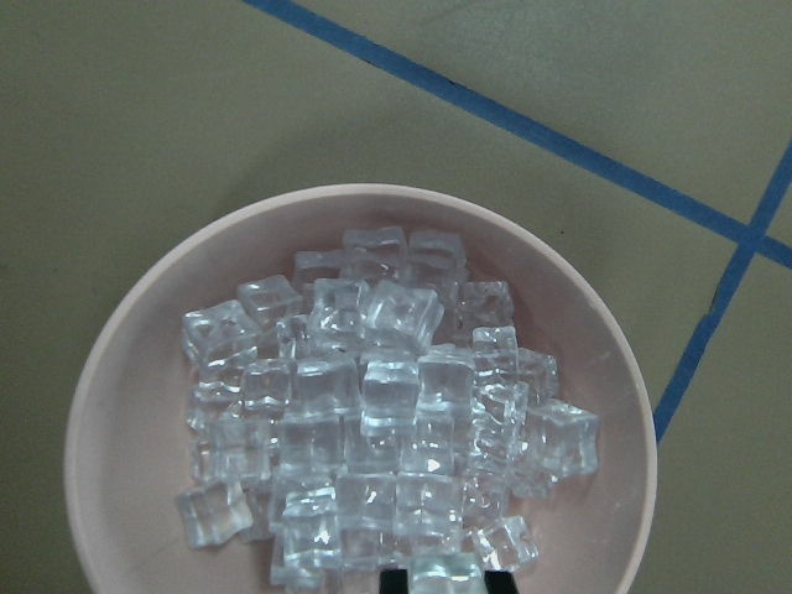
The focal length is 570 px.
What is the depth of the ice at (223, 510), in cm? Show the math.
True size ≈ 2.7 cm
Edge pixels: (185, 523), (246, 503)
Apparent size = √((246 − 185)² + (523 − 503)²) = 64 px
Depth = focal length × true size ÷ apparent size = 570 × 2.7 ÷ 64 = 24.0 cm
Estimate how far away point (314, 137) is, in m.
0.281
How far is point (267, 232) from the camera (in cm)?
20.5
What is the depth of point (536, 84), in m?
0.282
